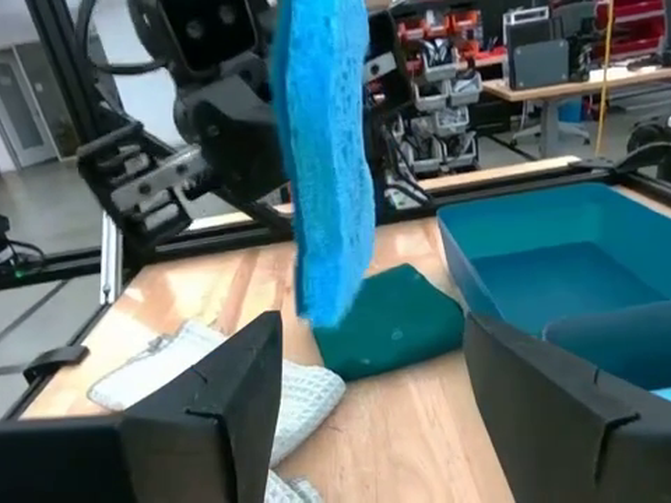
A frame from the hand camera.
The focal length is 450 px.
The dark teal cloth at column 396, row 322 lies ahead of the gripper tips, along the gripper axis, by 25.9 cm.
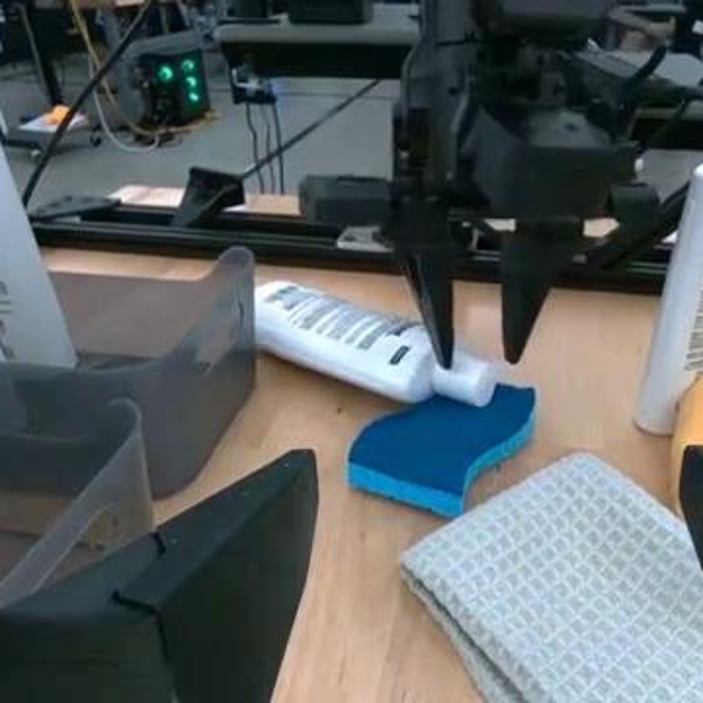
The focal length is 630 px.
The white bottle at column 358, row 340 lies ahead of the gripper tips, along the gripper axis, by 25.1 cm.
